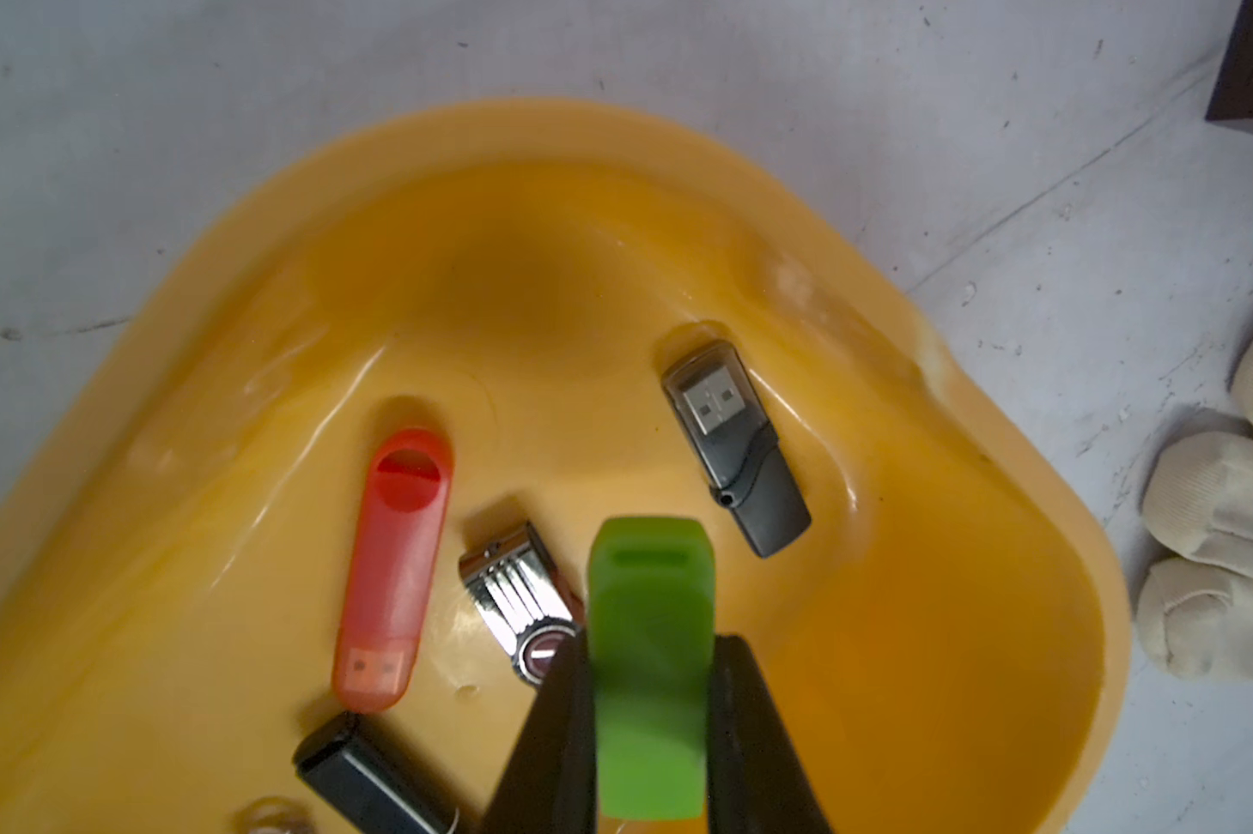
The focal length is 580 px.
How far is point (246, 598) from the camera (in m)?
0.127
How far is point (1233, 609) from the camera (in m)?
0.183
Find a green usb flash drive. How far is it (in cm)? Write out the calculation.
Location: (650, 593)
Edge pixels: (592, 668), (710, 668)
Apparent size = 710 − 592 = 118 px
Actual size ≈ 1.7 cm
Depth = focal length × actual size ÷ apparent size = 580 × 1.7 ÷ 118 = 8.4 cm
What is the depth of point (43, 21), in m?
0.100
